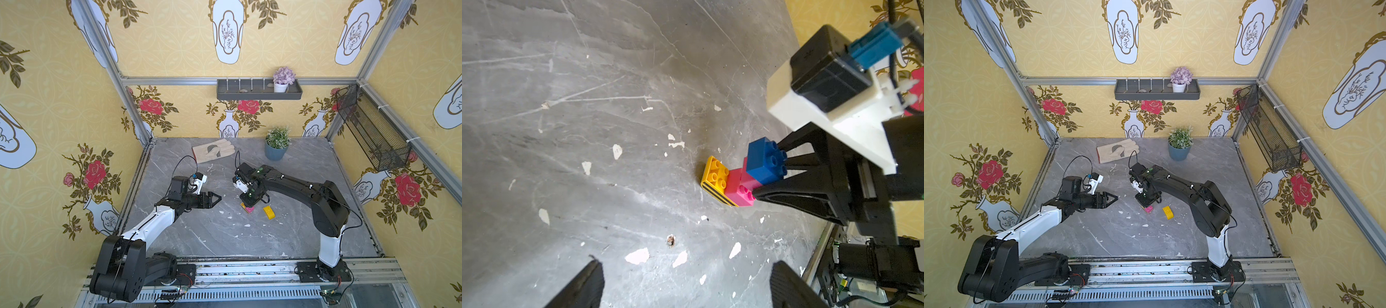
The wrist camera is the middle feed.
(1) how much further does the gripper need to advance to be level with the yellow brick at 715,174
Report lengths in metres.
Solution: Approx. 0.139 metres.
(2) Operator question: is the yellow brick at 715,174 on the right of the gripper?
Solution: Yes.
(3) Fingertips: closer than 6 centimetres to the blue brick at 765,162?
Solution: No.
